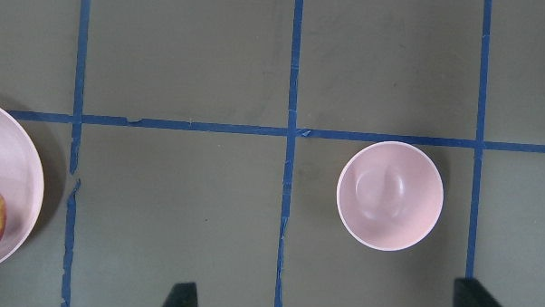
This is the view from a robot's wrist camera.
Input: Tell me the distance from the viewpoint to the bowl seen at (x=389, y=191). (in cm)
Output: Roughly 50.8 centimeters
Input: The gripper needs to line up with the bowl seen at (x=389, y=191); what side-to-side move does that take (cm)?
Output: 10.3 centimeters to the right
